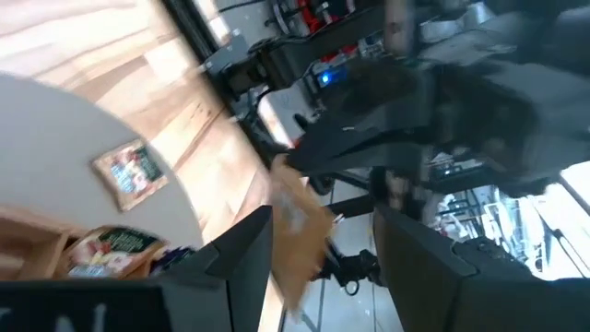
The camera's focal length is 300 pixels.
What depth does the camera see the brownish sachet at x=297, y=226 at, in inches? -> 5.9
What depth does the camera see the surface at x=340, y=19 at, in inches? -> 19.1
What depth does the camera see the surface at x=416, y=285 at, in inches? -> 3.0
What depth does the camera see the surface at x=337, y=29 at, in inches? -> 19.0
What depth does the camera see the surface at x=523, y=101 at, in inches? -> 5.7
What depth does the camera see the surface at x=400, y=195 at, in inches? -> 9.0
